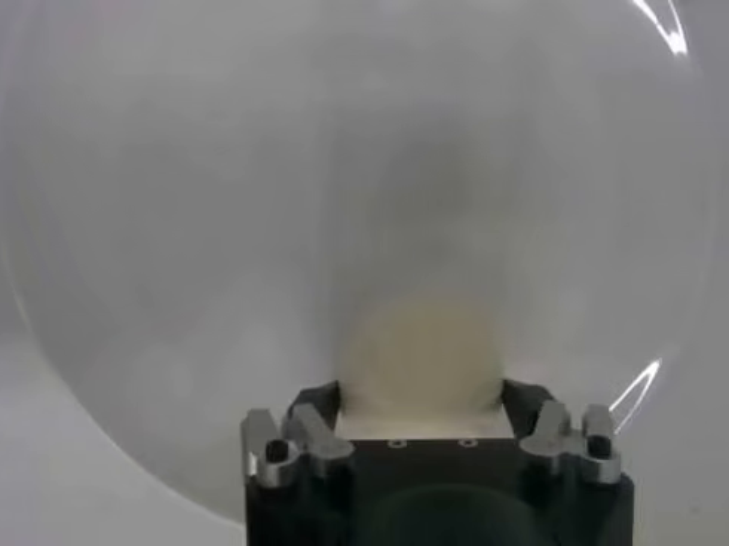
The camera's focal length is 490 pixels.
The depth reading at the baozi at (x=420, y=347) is 22.7 cm.
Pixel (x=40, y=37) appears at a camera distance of 18.9 cm.
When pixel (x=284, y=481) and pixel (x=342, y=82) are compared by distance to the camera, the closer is pixel (x=284, y=481).
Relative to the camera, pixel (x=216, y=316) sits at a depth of 21.9 cm.
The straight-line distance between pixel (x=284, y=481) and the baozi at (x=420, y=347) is 10.2 cm.
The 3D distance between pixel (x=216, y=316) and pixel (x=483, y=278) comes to 12.5 cm.
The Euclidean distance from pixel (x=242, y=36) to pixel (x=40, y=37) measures 7.2 cm.
